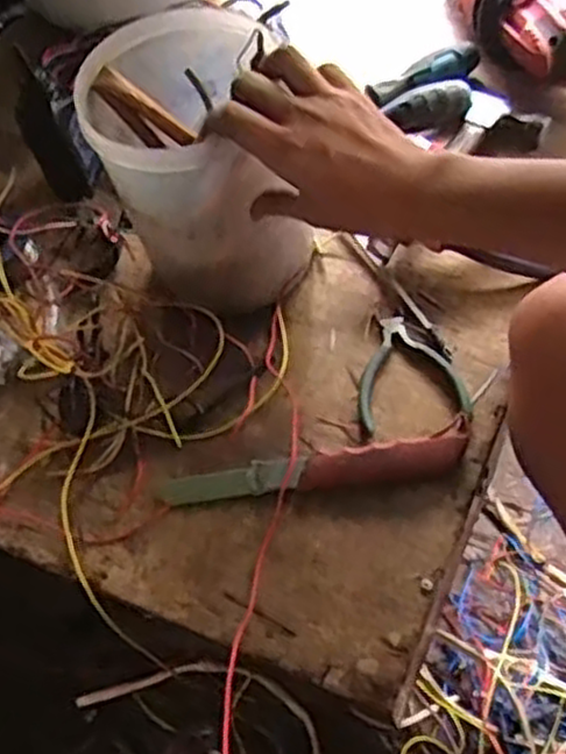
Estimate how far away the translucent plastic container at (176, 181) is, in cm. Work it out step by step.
Edge pixels: (163, 11), (225, 314)
Physical size across the line of sight ≈ 22.2 cm
Apparent size = √((225 - 163)² + (314 - 11)²) = 309 px
Focal length ≈ 830 px
Depth = focal length · physical size / apparent size = 830 · 22.2 / 309 = 59.6 cm
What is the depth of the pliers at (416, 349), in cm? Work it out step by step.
Edge pixels: (375, 322), (375, 437)
Physical size across the line of sight ≈ 8.4 cm
Apparent size = 437 - 322 = 115 px
Depth = focal length · physical size / apparent size = 830 · 8.4 / 115 = 60.6 cm
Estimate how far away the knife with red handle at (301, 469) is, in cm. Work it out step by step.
Edge pixels: (166, 506), (469, 441)
Physical size across the line of sight ≈ 21.0 cm
Apparent size = √((469 - 166)² + (506 - 441)²) = 310 px
Depth = focal length · physical size / apparent size = 830 · 21.0 / 310 = 56.2 cm
